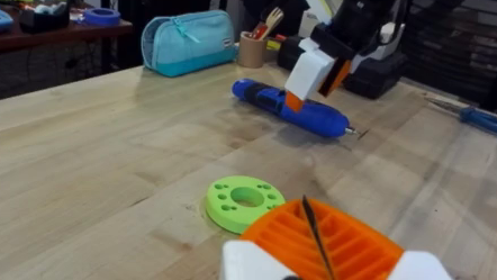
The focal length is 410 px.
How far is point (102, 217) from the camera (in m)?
0.415
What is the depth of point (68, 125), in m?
0.548
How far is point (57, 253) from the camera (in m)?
0.369
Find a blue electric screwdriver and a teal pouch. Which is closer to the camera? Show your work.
Blue electric screwdriver: pixel (318, 119), depth ≈ 60.7 cm
Teal pouch: pixel (184, 39), depth ≈ 73.1 cm
Compare the depths: 60.7 < 73.1
Answer: blue electric screwdriver
